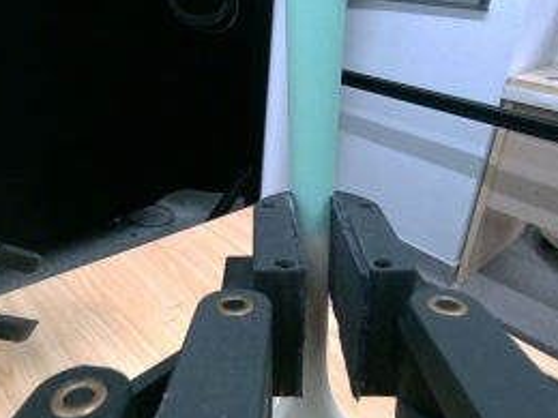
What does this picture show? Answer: A dark gripper is holding an upright object with a mint-green upper part and a pale lower part, above a light wooden surface.
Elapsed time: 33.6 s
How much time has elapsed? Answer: The elapsed time is 33.6 seconds.
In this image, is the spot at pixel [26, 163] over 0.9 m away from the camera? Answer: yes
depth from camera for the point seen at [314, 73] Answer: 0.08 m
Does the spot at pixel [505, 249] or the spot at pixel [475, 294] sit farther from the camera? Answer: the spot at pixel [505, 249]
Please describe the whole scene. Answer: Two dark gripper jaws are closed around a long, upright object that is mint green at the top and whitish lower down. Beneath them is a light wood-grain tabletop. Behind it are a large black area on the left, a pale panel crossed by a black bar, and part of some light wooden furniture on the right.
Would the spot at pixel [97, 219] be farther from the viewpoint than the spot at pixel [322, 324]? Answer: yes
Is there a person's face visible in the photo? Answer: No, there isn't.
